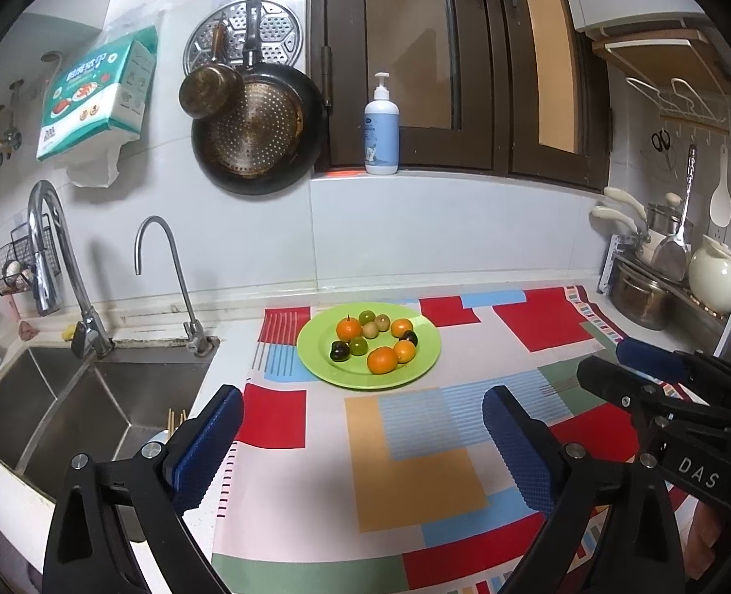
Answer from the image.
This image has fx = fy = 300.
1. Which is further into the scene, pixel (254,436) or pixel (609,379)?
Pixel (254,436).
2. Where along the depth axis is pixel (601,418), counting from the camera? Report lengths in m.
About 0.293 m.
3. what's the real distance pixel (609,379) to pixel (520,136)
Report lengths in m.
About 0.610 m.
